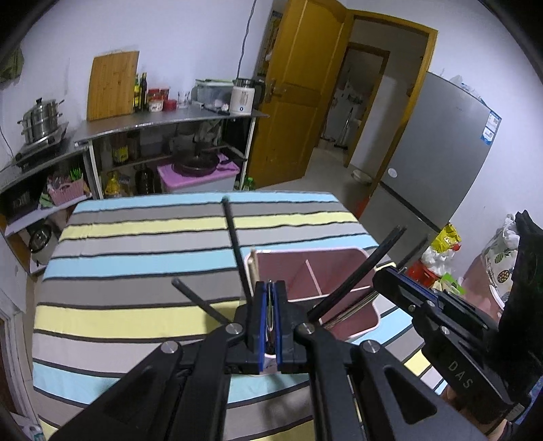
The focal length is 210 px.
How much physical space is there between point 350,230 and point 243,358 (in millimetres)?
484

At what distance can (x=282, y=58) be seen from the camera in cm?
107.6

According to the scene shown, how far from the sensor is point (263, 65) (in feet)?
4.047

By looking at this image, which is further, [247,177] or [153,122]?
[247,177]

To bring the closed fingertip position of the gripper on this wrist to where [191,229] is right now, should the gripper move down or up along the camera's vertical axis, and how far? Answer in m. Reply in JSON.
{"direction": "up", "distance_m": 0.042}

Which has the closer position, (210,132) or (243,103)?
(243,103)

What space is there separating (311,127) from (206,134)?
1009 millimetres

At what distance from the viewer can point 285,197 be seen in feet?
1.843

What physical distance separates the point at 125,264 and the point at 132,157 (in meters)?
1.189

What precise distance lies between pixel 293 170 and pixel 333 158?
1408 millimetres

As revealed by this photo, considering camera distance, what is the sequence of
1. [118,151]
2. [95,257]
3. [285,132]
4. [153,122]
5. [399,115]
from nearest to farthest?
[95,257], [153,122], [118,151], [285,132], [399,115]

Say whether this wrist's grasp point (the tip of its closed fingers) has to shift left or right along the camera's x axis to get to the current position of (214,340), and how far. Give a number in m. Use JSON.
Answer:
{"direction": "left", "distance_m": 0.021}

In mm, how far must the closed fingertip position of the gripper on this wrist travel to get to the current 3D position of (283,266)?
93

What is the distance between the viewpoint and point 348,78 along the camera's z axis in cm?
276.2

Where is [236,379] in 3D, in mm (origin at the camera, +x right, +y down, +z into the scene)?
(-41, 185, 215)

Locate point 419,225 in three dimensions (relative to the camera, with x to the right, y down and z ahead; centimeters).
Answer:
(86.3, -4.6, 96.4)

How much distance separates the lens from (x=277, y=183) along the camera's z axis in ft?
6.615

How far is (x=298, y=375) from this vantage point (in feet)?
0.769

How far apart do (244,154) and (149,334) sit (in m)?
1.386

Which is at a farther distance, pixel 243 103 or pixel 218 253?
pixel 243 103

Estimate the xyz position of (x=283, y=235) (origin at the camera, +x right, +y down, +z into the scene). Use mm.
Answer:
(31, 6, 430)

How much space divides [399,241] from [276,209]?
982 millimetres

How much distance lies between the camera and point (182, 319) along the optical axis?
0.842ft

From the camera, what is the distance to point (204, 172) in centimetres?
124.6

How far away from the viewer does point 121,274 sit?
0.272m

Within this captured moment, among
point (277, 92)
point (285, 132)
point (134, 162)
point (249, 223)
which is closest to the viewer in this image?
point (249, 223)

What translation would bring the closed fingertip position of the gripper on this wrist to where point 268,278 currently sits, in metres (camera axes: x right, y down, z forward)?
(0.001, 0.015, 0.095)
